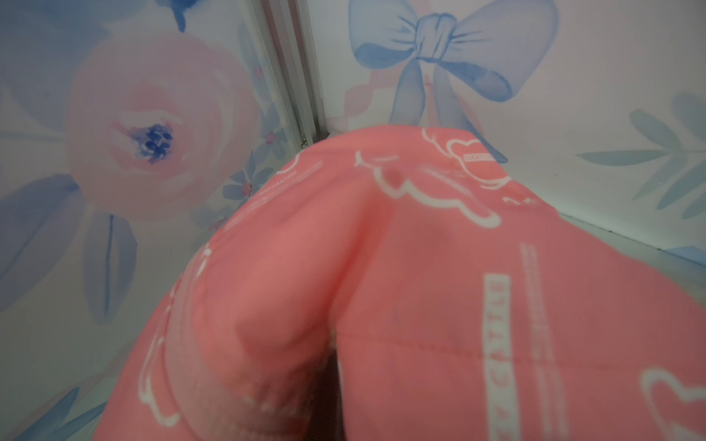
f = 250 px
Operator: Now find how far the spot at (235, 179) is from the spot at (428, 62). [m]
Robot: 0.201 m
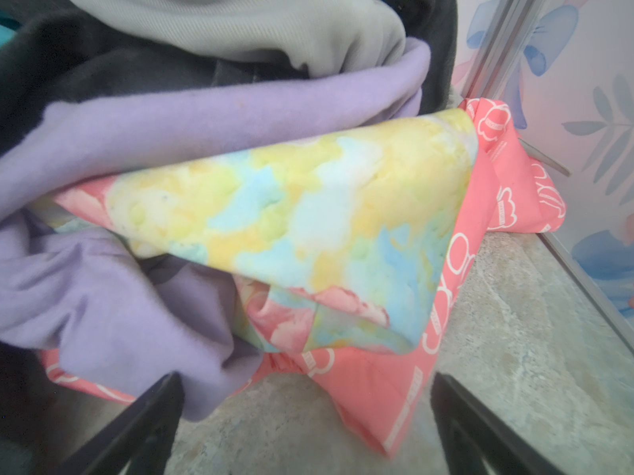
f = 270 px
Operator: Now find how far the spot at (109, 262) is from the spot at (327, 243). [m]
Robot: 0.086 m
